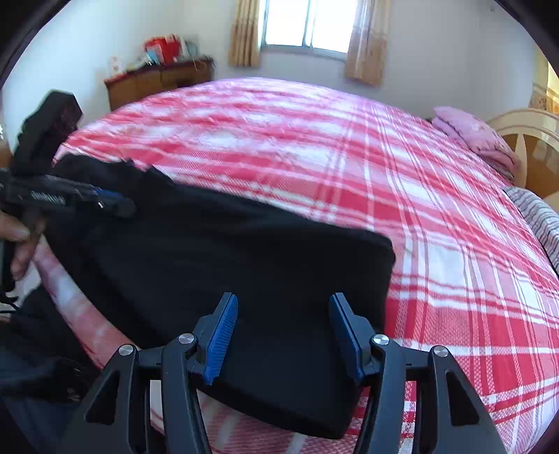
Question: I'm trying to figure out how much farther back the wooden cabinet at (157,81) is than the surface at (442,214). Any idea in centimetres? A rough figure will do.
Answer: 112 cm.

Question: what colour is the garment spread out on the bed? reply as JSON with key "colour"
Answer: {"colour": "black"}

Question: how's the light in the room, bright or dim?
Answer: bright

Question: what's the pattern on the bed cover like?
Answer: It has rows of small repeating motifs running in stripes.

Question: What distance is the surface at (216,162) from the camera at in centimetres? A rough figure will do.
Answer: 27 cm.

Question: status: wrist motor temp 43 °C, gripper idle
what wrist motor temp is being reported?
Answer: 43 °C

